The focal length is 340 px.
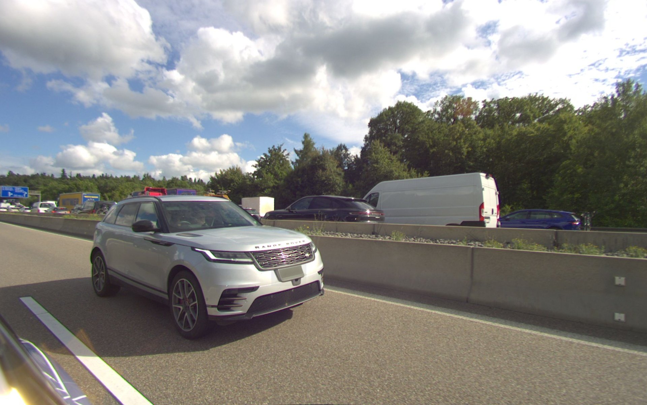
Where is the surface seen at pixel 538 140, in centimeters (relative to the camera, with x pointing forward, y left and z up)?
(3938, -2582, 696)

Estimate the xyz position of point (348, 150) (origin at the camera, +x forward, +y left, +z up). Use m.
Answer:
(60.63, -5.36, 8.99)

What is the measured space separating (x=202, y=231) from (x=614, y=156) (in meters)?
31.8

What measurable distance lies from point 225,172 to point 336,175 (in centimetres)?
2456

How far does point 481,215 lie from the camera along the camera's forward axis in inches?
429

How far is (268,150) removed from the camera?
57239 millimetres

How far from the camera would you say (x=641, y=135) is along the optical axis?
24.4 meters

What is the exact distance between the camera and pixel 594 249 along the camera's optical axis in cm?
438

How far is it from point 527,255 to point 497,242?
1.33 metres

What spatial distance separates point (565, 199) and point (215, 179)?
2101 inches

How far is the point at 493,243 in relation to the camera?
545 centimetres

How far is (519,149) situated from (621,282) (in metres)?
43.2

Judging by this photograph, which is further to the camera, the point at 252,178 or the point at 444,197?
the point at 252,178

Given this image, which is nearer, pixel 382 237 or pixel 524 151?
pixel 382 237

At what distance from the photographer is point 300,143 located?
65852 millimetres

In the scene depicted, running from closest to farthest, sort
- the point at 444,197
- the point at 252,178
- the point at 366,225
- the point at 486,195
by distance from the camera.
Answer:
the point at 366,225 < the point at 486,195 < the point at 444,197 < the point at 252,178

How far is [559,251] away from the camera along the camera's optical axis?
4.82 meters

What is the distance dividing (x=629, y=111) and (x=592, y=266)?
32402mm

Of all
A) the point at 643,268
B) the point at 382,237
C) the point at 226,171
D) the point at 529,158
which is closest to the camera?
the point at 643,268

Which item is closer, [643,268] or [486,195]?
[643,268]

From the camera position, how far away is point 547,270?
448cm

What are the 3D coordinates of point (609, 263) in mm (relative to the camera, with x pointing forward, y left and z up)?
(4148, -3588, -745)

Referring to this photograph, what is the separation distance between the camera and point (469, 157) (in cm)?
4339
